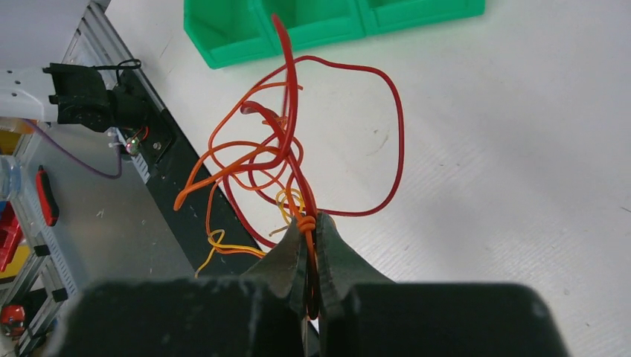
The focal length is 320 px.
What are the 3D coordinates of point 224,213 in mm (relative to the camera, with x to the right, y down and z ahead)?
(-143, 50, 500)

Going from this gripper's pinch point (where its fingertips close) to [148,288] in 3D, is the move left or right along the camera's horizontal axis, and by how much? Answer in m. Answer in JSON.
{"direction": "left", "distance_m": 0.016}

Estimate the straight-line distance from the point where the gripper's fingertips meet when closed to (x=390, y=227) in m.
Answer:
0.250

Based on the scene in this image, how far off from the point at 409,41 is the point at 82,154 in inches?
27.62

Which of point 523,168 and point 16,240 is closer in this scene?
point 523,168

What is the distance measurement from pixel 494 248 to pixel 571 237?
0.066 m

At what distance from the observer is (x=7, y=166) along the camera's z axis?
797 mm

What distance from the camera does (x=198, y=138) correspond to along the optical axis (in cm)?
52.7

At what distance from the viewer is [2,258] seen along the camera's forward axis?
112.3 cm

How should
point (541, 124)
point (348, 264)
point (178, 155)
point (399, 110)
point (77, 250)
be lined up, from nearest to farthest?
point (348, 264), point (541, 124), point (399, 110), point (178, 155), point (77, 250)

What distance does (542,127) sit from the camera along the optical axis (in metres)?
0.311

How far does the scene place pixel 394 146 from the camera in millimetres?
378

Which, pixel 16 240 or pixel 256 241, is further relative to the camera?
pixel 16 240

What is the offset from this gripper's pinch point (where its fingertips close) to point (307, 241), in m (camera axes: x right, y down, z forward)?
(-0.001, 0.002, -0.042)

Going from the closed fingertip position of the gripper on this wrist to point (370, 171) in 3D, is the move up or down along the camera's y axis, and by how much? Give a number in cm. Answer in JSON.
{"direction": "up", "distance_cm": 3.0}

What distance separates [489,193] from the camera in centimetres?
33.2

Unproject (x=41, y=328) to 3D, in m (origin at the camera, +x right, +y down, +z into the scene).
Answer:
(-0.640, 0.343, 0.742)

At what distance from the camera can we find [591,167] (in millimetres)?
294

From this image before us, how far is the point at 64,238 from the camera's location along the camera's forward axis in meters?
0.728

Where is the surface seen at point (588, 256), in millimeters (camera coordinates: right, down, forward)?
(252, 70, 294)

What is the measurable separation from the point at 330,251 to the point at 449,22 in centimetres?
35.1

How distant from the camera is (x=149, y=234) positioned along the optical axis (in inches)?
23.08

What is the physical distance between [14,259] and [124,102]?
108.7 centimetres

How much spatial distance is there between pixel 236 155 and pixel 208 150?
5.1 centimetres

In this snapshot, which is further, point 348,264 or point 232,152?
point 232,152

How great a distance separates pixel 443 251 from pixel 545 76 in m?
0.202

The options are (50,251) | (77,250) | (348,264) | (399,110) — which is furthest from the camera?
(50,251)
